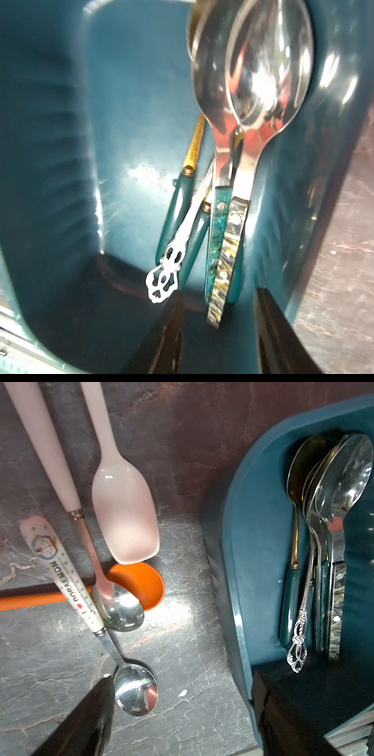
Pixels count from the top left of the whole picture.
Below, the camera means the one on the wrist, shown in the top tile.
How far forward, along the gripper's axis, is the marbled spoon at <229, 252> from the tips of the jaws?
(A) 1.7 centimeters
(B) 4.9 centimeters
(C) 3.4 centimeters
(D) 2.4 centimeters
B
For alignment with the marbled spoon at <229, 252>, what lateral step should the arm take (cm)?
0.7 centimeters to the right
